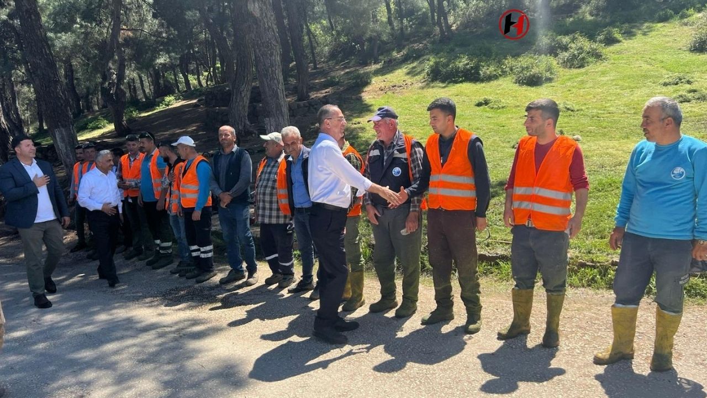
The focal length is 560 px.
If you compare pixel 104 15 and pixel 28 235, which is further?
pixel 104 15

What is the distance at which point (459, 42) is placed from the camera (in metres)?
27.5

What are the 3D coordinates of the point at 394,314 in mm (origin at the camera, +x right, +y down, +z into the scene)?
(406, 1137, 5504)

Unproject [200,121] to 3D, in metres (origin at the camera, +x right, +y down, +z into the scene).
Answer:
(-6.08, -3.08, 22.09)

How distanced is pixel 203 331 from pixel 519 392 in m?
3.08

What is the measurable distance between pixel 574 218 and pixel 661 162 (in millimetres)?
702

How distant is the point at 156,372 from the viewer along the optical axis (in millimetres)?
4469

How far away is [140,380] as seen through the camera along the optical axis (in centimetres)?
437

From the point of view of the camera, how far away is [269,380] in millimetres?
4246

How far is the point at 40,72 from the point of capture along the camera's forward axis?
516 inches

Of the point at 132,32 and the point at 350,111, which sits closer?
the point at 350,111

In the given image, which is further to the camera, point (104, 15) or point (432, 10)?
point (432, 10)

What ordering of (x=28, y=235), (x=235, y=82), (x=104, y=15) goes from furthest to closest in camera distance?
(x=104, y=15) > (x=235, y=82) > (x=28, y=235)

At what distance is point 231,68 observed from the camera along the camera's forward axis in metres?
17.8

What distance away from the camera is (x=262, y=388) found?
13.4ft

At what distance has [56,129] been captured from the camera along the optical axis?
13.3 meters

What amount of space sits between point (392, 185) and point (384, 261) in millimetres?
813

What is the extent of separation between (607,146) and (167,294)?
26.5 ft

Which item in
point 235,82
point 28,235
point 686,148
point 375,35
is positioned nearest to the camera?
point 686,148

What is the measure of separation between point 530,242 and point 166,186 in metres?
5.48

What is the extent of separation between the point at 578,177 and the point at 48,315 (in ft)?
18.7

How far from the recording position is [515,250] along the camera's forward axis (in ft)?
15.2

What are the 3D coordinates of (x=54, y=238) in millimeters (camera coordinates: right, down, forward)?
(-3680, 487, 6871)
